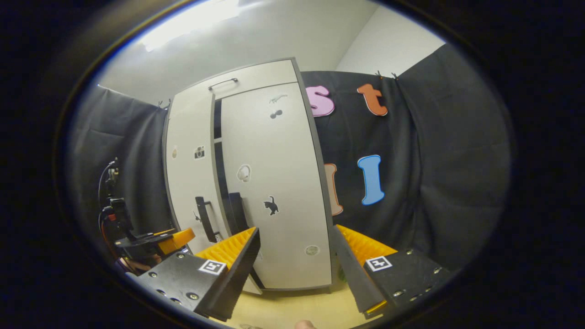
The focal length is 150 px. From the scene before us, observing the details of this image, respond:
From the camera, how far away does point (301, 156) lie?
413 millimetres

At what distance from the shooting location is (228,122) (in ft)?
1.40

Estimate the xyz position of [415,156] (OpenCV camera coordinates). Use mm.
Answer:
(826, -83, 748)

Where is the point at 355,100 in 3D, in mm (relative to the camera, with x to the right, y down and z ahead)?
(401, -494, 805)

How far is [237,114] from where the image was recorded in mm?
425

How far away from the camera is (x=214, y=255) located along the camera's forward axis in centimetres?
8.1

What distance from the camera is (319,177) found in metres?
0.41

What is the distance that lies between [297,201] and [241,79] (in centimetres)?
52.4

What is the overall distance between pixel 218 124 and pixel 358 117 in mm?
779

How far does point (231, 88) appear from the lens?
16.69 inches

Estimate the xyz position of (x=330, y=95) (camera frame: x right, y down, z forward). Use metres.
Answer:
(0.232, -0.519, 0.812)

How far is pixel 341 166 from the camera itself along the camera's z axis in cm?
81.7

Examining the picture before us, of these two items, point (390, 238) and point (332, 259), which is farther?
point (390, 238)

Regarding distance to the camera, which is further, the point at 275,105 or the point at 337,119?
the point at 337,119

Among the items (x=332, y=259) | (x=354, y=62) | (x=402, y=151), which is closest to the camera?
(x=332, y=259)

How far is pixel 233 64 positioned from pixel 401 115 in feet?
6.45

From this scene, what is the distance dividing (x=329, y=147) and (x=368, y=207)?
0.49 meters

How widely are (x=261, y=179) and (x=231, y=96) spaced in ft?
1.13

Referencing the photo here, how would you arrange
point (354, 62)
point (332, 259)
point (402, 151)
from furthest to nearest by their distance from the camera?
point (354, 62), point (402, 151), point (332, 259)

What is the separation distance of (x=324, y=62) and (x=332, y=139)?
1.80 metres

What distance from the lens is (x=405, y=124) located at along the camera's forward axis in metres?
0.76

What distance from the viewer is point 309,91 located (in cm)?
80.3

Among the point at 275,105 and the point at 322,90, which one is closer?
the point at 275,105
